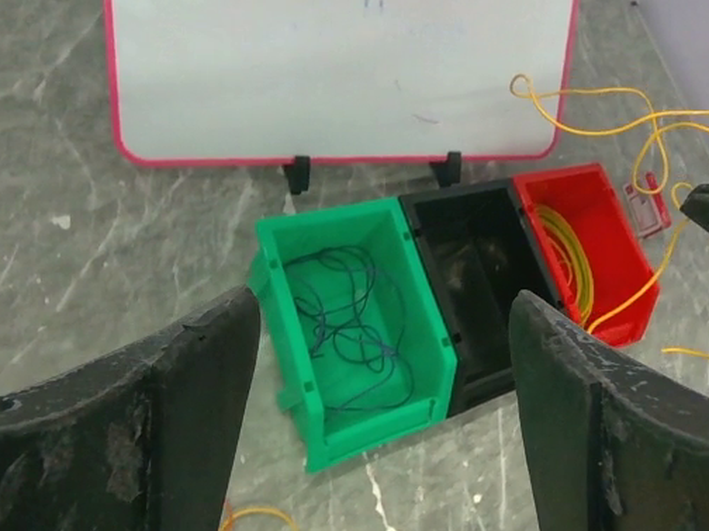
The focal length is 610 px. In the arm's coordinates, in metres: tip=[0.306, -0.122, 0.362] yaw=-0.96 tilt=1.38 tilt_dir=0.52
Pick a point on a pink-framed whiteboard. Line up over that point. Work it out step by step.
Pink-framed whiteboard: at (332, 18)
Where the gripper would land: (200, 452)
Error right in the picture ~ 0.041 m
Error up in the picture ~ 0.333 m
Picture right, in the arm's axes = (cos(yaw), sin(yaw)) = (cos(-0.96), sin(-0.96)) = (0.574, -0.819)
Picture up, in the arm's axes = (-sin(yaw), cos(yaw)) = (0.819, 0.574)
Move = error right * picture right + error up * picture up = 0.041 * (0.574, -0.819) + 0.333 * (0.819, 0.574) = (0.296, 0.158) m
Target = tip + move = (0.306, -0.122) + (0.296, 0.158) = (0.602, 0.036) m
Distance to move = sqrt(0.296**2 + 0.158**2) = 0.336 m
Lined up before moving (within 0.02 m)? 0.336 >= 0.02, so no
